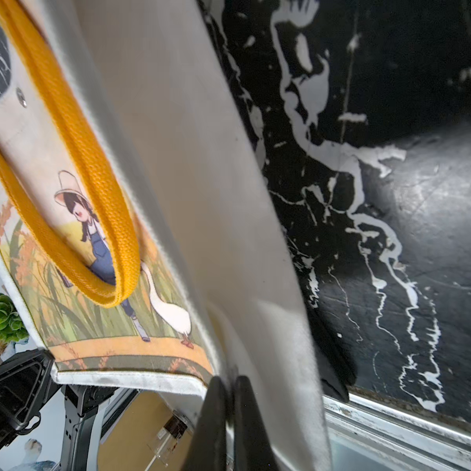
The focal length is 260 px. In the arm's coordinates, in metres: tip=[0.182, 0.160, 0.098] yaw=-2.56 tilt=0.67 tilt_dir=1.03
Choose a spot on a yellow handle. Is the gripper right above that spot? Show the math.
Yellow handle: at (65, 256)
Where the gripper would land: (329, 241)
Offset right in the picture ≈ -0.153 m
Offset up in the picture ≈ -0.032 m
Picture right, in the arm's axes = (cos(yaw), sin(yaw)) = (cos(-2.56), sin(-2.56)) = (-0.836, -0.549)
Picture up, in the arm's axes = (-sin(yaw), cos(yaw)) = (0.549, -0.836)
Move = offset right × picture right + offset up × picture up = -0.153 × (-0.836, -0.549) + (-0.032) × (0.549, -0.836) = (0.110, 0.111) m
Goal = tip + move = (0.182, 0.160) + (0.110, 0.111) = (0.292, 0.271) m
Length of the move = √(0.110² + 0.111²) = 0.156 m
Lined up (within 0.02 m)? 0.156 ≥ 0.02, so no
